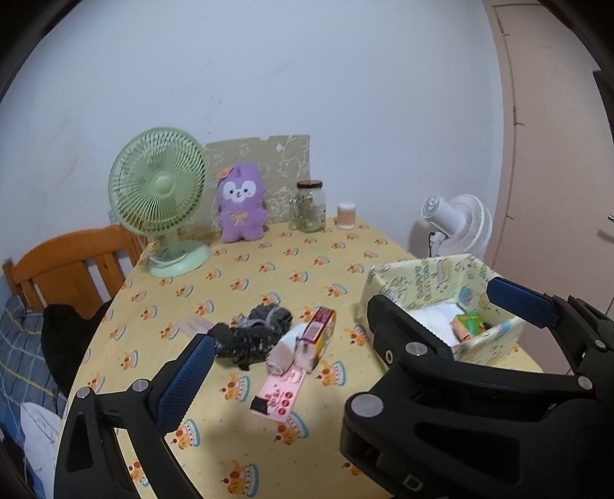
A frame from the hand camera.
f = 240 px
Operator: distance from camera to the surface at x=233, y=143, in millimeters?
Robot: approximately 593 millimeters
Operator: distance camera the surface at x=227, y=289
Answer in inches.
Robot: approximately 17 inches
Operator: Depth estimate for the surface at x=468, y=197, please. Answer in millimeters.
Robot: approximately 727 millimeters
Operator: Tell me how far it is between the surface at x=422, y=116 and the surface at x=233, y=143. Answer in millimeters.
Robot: approximately 692 millimeters
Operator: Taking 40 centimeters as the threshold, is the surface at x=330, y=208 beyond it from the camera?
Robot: yes
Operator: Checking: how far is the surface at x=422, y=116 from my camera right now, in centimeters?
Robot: approximately 69 centimeters
